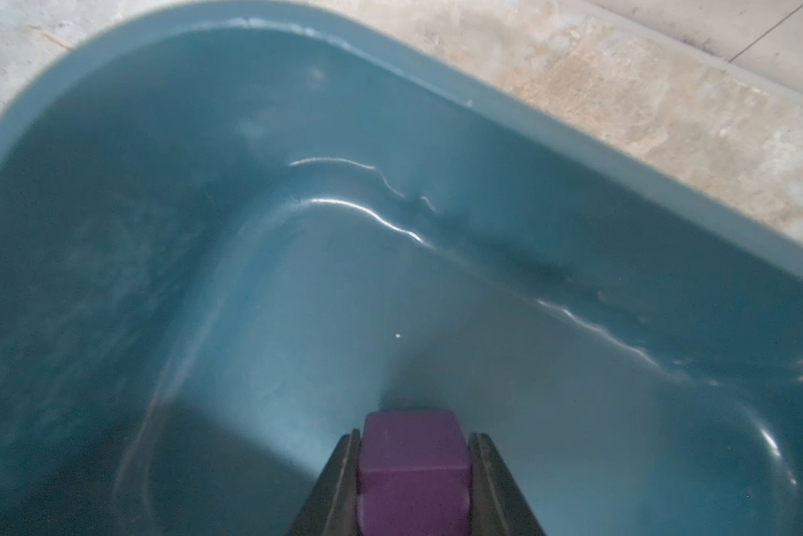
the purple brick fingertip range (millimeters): 21
